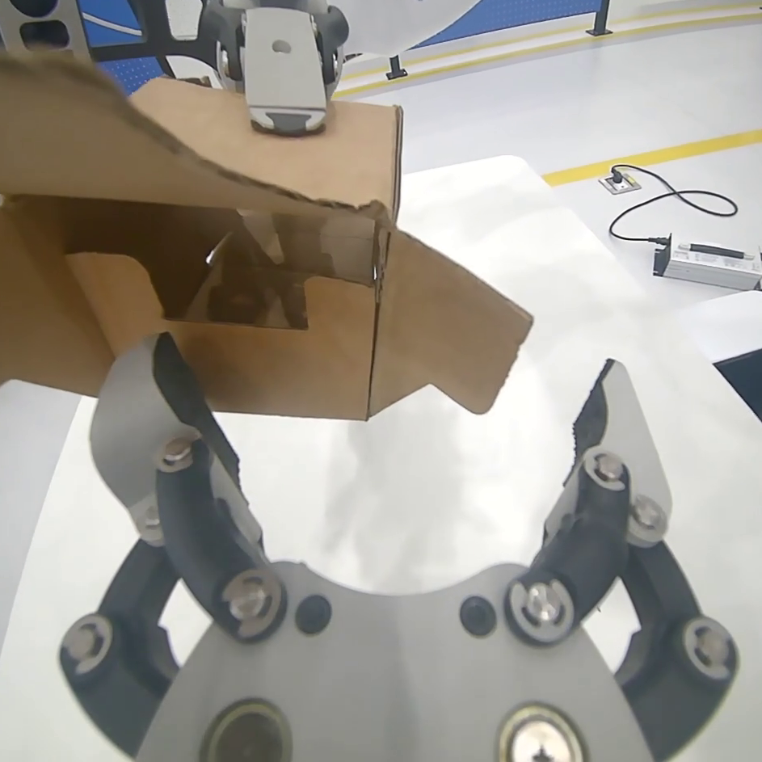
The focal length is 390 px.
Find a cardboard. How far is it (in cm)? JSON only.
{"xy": [309, 317], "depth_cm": 10.4}
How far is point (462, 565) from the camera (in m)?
0.254
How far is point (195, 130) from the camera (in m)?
0.096
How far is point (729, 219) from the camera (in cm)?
129.6
